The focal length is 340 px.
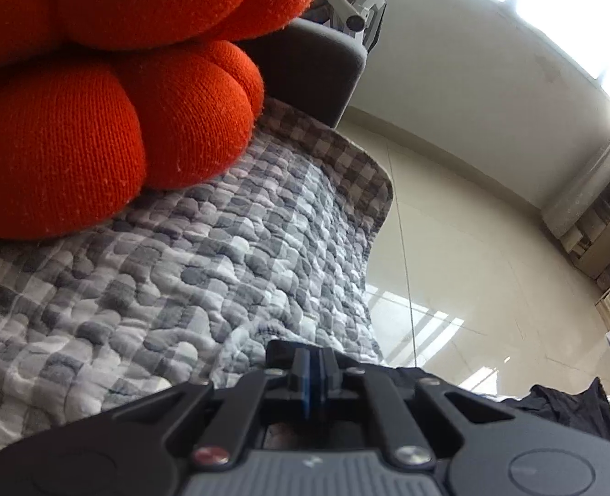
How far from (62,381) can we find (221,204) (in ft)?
0.589

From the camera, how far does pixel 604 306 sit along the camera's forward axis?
1413 mm

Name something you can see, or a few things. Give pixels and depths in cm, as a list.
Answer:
- orange cushion [85, 135]: 14.9 cm
- checked quilt [177, 272]: 19.6 cm

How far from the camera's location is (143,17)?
0.454 ft

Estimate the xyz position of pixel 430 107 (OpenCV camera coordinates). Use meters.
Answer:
(0.710, -0.820, 1.766)

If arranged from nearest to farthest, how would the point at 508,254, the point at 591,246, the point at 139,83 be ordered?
the point at 139,83 < the point at 508,254 < the point at 591,246

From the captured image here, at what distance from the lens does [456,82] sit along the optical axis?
1.643m

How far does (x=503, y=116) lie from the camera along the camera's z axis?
168.7 centimetres

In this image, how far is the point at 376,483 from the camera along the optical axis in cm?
5.0

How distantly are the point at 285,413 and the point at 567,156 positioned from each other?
244.9 cm

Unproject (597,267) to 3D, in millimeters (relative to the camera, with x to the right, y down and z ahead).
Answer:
(1997, 84, 1707)

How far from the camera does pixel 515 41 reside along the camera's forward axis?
1.405m

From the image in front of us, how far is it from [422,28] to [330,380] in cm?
196.9

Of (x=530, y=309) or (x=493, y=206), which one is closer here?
(x=530, y=309)

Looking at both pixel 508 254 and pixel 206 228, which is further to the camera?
pixel 508 254

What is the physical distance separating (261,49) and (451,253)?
3.394 feet

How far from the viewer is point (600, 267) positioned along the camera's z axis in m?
1.700

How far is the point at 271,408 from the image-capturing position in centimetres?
8.7
